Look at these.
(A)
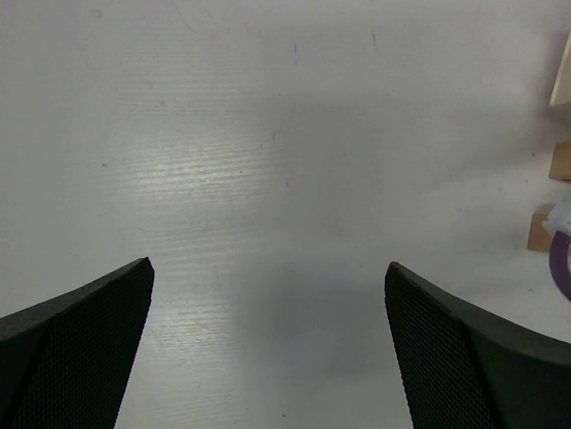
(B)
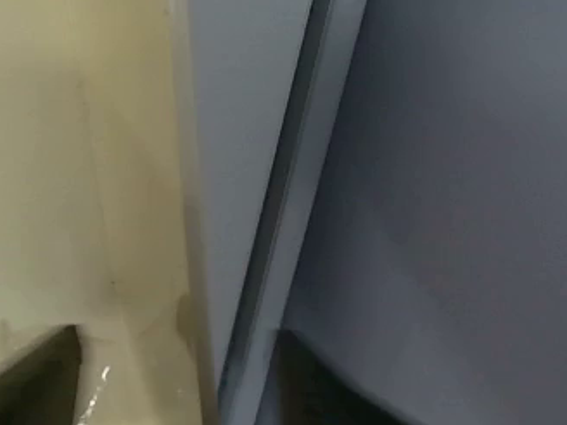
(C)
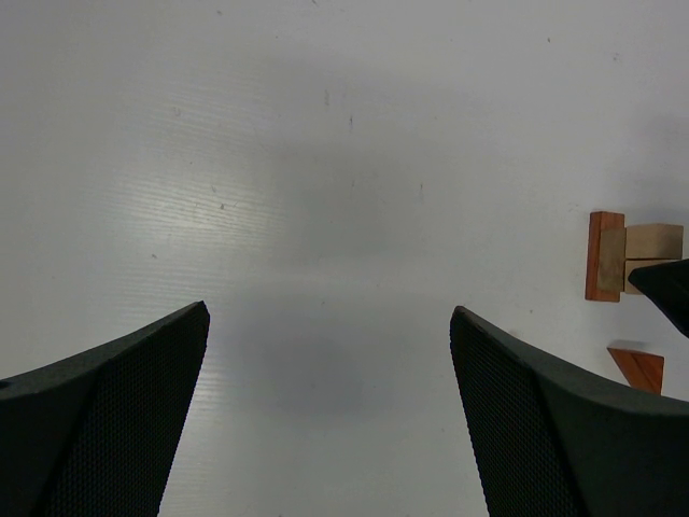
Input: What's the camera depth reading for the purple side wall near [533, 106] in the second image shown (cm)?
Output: 14.6 cm
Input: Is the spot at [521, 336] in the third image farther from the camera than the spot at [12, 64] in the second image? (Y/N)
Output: Y
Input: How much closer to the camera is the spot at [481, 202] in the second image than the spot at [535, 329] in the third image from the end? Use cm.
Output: 17.7 cm
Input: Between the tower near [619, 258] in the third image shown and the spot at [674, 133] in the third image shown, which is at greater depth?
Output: The spot at [674, 133] in the third image shown
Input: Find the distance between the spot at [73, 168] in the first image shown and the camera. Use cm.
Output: 30.5 cm
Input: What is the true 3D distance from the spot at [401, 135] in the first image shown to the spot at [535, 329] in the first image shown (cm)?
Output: 19.6 cm
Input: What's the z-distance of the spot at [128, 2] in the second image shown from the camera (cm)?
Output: 13.4 cm
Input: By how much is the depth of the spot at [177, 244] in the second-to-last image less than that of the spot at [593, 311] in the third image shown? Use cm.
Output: 26.5 cm
